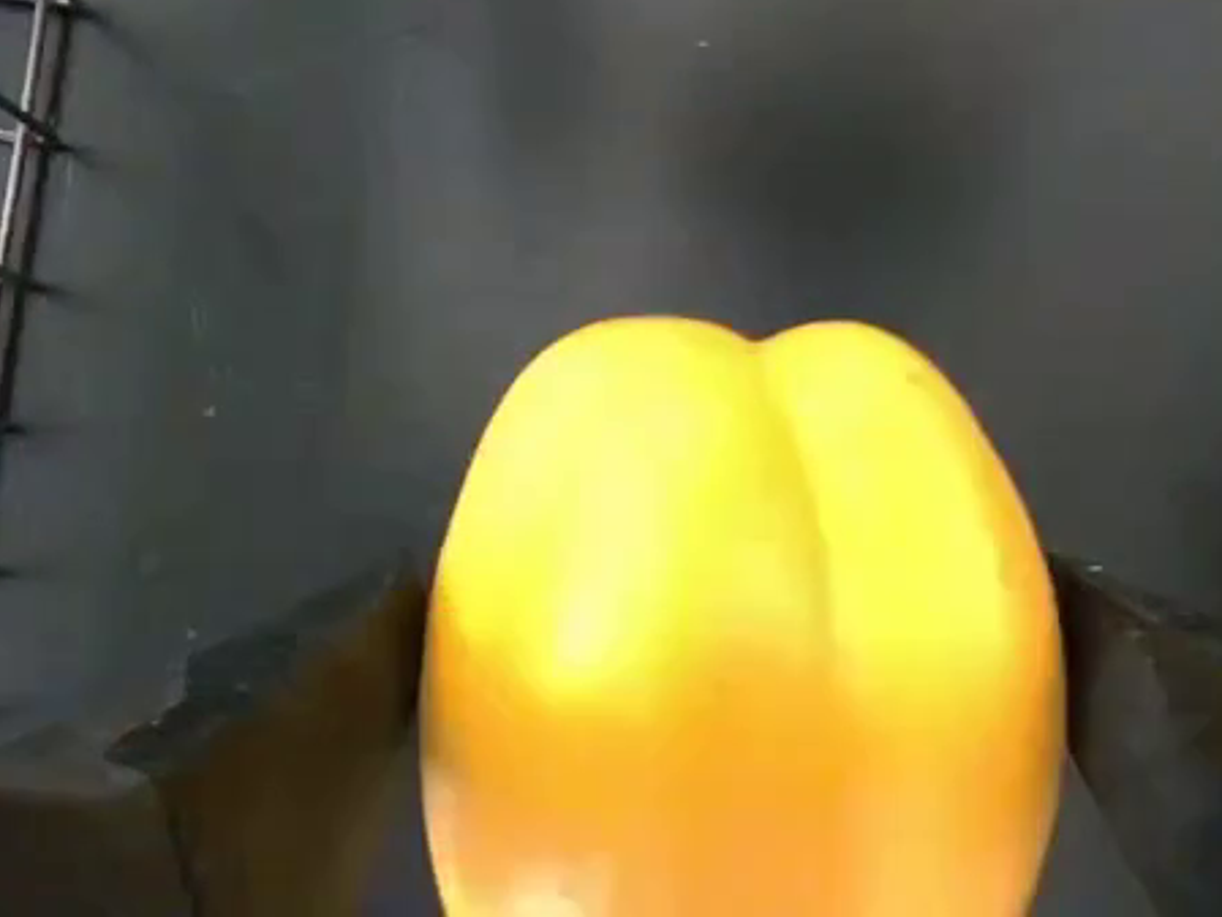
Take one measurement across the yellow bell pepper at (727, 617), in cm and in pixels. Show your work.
True size ≈ 6.5 cm
Opposite edges: (431, 617), (1054, 617)
Size in pixels = 1054 - 431 = 623 px
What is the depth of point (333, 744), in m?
0.08
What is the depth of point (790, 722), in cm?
8.1
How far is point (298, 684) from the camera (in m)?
0.07
